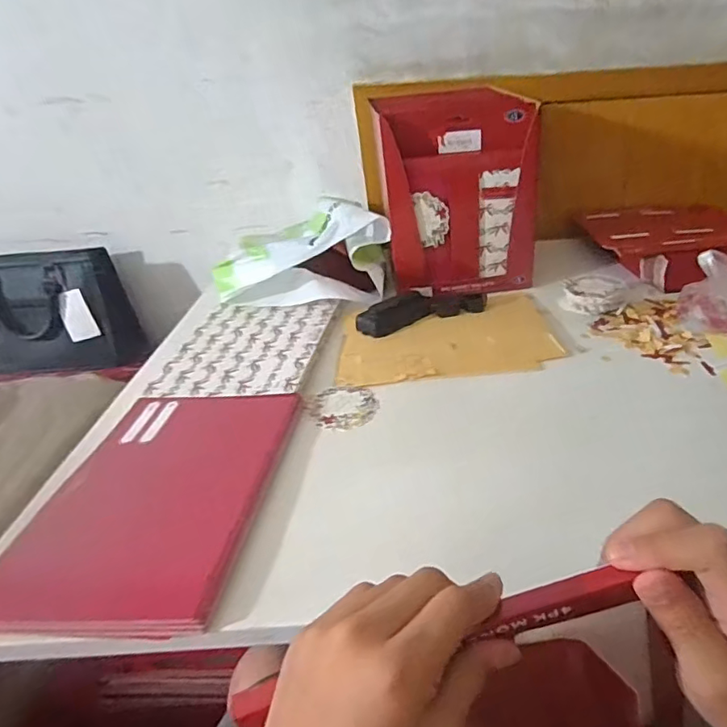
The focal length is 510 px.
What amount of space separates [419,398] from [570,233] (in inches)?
24.56

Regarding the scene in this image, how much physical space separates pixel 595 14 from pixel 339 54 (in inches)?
15.92

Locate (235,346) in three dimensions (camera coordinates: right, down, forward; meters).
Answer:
(-0.147, -0.016, 0.676)

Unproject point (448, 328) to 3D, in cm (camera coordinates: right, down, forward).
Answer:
(11.9, -4.2, 66.6)

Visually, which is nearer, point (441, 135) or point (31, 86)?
point (441, 135)

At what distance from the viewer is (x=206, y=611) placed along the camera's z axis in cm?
36.1

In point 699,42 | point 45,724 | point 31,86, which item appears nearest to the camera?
point 45,724

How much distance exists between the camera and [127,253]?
3.511ft

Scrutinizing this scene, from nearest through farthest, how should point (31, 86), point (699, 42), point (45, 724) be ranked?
point (45, 724), point (699, 42), point (31, 86)

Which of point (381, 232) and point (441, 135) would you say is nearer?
point (441, 135)

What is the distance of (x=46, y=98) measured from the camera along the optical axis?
967 millimetres

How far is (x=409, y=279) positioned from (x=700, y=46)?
0.638 metres

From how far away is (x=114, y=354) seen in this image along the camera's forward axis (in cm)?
101.3

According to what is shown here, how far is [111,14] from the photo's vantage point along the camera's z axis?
35.40 inches

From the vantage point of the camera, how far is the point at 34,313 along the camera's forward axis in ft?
3.297

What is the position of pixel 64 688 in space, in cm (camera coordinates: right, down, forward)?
(-34.5, 39.2, 65.2)

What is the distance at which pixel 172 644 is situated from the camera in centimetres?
35.1

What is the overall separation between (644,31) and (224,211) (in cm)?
76.7

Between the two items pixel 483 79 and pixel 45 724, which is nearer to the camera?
pixel 45 724

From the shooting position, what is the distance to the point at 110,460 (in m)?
0.520

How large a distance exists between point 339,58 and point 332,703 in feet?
3.021

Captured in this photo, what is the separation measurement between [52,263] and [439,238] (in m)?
0.674

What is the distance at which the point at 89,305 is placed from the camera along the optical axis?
995 millimetres
